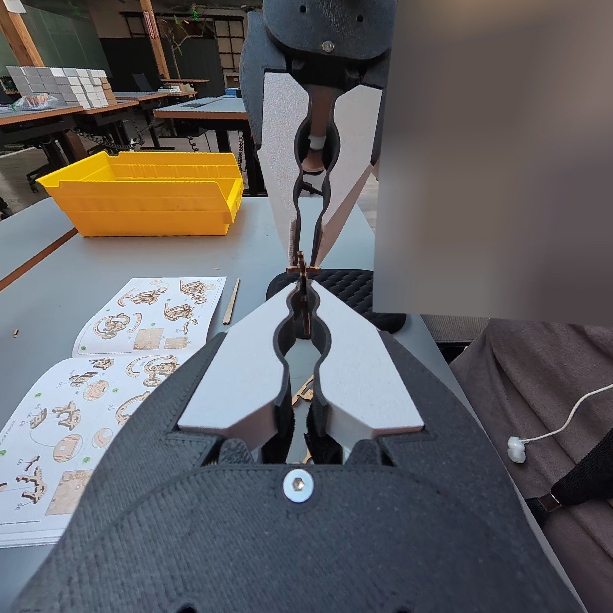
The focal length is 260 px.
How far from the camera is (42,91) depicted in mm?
2177

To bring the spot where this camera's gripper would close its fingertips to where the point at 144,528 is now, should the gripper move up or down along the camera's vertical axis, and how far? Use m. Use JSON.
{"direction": "down", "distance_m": 0.053}

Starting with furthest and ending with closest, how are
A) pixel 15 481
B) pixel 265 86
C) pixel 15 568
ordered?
pixel 15 481 → pixel 15 568 → pixel 265 86

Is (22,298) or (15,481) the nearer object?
(15,481)

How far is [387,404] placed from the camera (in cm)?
7.0

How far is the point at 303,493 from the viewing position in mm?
52

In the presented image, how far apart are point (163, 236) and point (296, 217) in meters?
0.450

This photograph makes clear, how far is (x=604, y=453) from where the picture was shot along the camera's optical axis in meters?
0.173

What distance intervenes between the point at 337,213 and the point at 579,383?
229 mm

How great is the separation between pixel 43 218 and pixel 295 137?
0.677 meters

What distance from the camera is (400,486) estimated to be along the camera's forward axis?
5.0cm

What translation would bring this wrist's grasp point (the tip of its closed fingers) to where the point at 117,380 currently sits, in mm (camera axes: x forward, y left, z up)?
(90, 178, -84)

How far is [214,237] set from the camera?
0.493 metres

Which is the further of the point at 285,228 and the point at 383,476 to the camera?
the point at 285,228

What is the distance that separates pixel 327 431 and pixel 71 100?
3.482 m

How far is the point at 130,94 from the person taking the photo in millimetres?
3665

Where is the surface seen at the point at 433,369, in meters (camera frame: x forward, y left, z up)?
(0.281, -0.139, -0.068)

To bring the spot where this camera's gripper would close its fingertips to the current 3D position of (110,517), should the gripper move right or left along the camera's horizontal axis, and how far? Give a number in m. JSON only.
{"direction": "left", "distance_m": 0.037}

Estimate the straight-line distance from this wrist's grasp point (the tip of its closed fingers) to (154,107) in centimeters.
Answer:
497.2

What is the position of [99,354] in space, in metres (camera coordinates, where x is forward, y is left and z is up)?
(0.281, 0.226, -0.053)

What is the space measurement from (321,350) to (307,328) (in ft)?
0.158

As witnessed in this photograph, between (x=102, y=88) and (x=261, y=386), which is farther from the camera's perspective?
(x=102, y=88)

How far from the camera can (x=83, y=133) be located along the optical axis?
7.710ft

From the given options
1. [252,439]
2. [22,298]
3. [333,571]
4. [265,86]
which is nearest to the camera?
[333,571]

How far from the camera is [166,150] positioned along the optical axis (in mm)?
4340

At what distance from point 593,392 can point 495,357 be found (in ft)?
0.331

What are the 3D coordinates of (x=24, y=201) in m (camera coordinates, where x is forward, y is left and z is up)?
(2.568, 2.814, 1.044)
